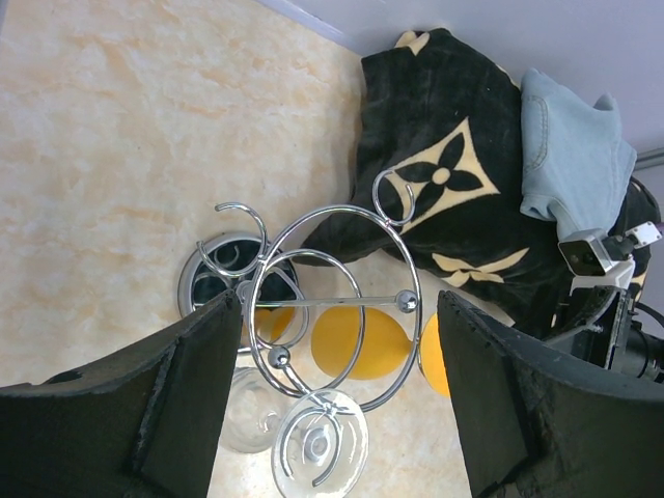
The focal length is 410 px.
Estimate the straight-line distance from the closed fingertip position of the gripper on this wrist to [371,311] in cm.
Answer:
30.0

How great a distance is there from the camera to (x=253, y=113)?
21.10 inches

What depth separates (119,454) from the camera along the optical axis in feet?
0.225

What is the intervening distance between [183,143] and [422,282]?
417mm

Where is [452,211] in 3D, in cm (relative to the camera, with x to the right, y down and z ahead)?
(13.9, -4.7, 48.9)

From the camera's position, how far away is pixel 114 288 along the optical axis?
0.422m

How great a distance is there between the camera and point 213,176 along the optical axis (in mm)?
495

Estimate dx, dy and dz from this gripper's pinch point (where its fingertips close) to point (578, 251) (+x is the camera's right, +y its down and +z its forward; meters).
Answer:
(0.222, -0.017, 0.223)

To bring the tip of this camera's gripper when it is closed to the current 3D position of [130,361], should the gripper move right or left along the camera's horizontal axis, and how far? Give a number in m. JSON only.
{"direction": "left", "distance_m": 0.045}

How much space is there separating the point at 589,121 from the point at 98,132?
0.626m

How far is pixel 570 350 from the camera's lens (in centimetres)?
32.9

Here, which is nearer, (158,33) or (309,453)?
(309,453)

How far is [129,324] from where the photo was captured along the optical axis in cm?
42.6

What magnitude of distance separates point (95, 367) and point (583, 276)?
0.401 metres

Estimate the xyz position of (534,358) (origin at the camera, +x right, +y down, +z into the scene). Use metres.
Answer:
(0.042, 0.023, 0.086)

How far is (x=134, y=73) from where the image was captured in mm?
457

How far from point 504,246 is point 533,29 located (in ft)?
1.105

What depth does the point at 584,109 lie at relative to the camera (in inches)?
21.93

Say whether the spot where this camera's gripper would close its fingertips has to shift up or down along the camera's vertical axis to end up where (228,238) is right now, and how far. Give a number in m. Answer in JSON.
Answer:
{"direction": "up", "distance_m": 0.033}

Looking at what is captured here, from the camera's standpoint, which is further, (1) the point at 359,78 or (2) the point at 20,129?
(1) the point at 359,78

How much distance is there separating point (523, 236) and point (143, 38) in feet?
1.755

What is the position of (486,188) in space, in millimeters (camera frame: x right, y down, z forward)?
(183, -76, 498)

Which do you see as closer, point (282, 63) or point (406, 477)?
point (282, 63)

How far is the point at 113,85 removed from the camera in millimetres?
444

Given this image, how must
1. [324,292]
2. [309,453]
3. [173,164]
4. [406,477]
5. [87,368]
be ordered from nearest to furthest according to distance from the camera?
[87,368] < [309,453] < [173,164] < [324,292] < [406,477]

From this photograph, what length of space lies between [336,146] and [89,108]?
0.317 m

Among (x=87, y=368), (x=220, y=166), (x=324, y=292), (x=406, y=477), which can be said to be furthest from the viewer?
(x=406, y=477)
